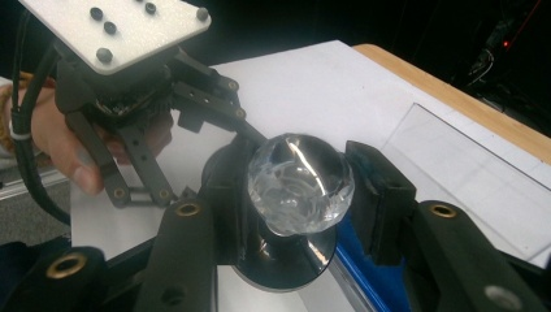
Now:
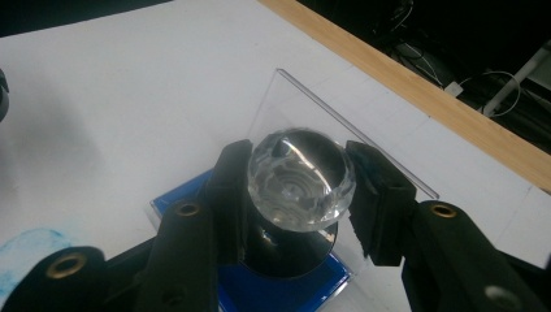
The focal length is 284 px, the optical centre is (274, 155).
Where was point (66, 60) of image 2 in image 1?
hidden
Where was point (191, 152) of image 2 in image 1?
hidden
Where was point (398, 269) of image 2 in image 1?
hidden
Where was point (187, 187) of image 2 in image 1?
hidden
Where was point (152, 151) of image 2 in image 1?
hidden
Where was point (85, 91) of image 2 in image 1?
hidden
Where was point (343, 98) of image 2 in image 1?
[449, 137]
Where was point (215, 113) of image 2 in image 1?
[335, 140]
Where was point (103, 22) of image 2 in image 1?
[238, 65]
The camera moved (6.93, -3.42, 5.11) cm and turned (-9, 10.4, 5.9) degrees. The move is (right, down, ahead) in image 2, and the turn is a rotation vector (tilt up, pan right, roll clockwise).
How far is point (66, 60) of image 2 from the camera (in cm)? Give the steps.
Match in image 1: hidden, so can't triangulate
Depth ≈ 32.8 cm
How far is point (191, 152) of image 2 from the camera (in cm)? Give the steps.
Match in image 1: hidden, so can't triangulate
Depth ≈ 26.6 cm
